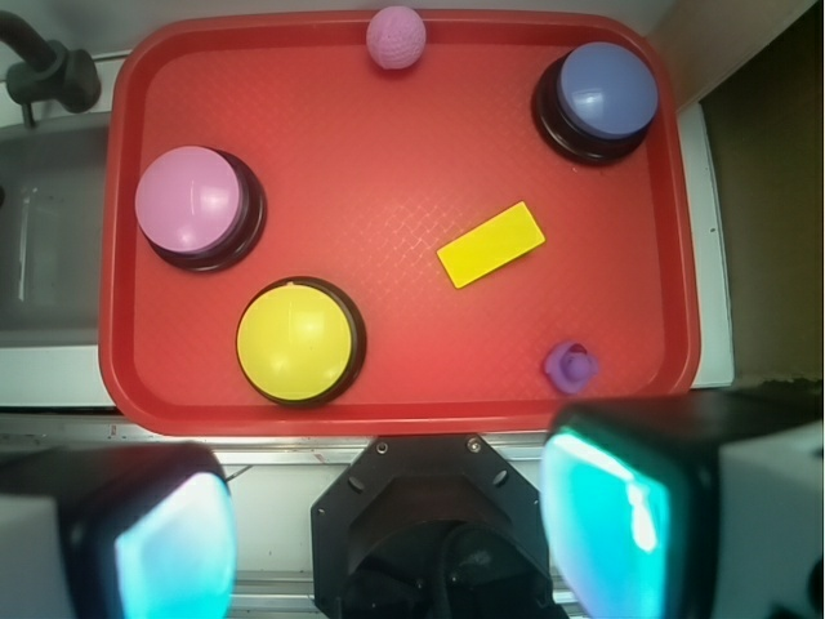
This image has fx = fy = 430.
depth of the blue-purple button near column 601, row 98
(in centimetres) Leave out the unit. 27.3
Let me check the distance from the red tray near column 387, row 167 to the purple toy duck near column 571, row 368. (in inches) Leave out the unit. 7.5
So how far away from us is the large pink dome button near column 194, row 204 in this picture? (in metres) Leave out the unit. 0.265
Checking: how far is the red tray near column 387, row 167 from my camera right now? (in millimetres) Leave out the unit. 303
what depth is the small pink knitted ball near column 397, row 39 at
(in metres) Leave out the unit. 0.280
